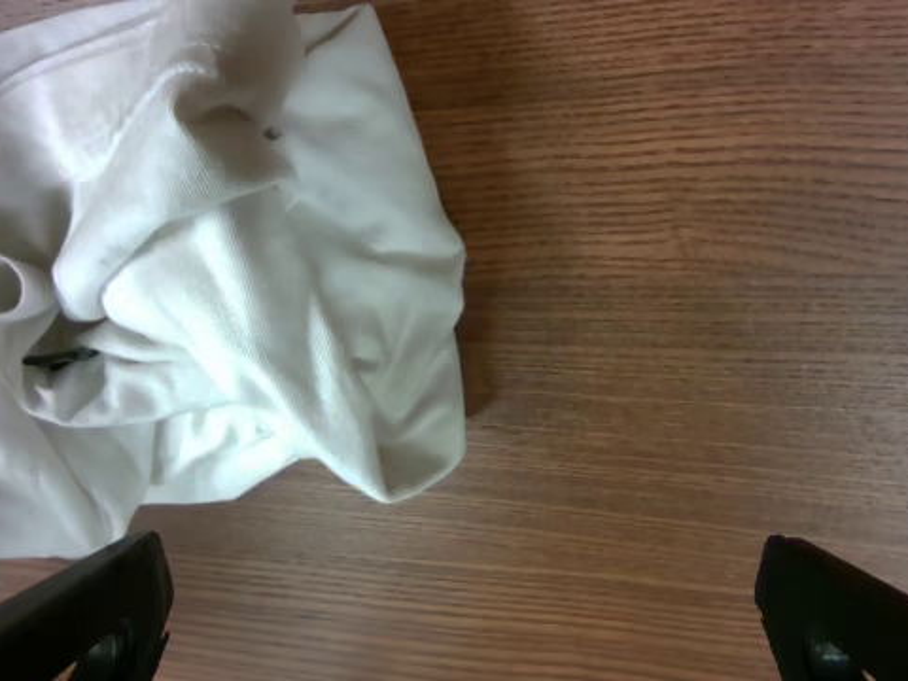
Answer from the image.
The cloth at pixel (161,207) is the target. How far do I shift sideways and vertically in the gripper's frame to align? Left 7.1 centimetres, up 4.1 centimetres
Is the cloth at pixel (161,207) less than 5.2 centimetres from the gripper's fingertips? Nope
